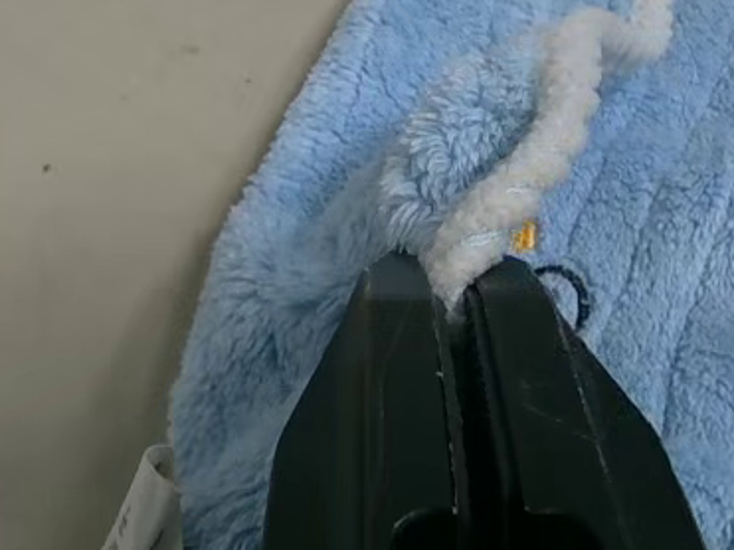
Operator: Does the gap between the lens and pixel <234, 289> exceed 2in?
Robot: yes
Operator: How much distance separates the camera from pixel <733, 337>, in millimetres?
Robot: It's roughly 105mm from the lens.
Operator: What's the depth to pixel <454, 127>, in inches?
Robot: Depth: 3.9in.
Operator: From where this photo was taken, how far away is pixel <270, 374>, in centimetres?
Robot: About 10.6cm.
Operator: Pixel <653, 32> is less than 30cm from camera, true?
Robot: yes
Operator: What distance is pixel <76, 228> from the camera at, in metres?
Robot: Close to 0.137m.
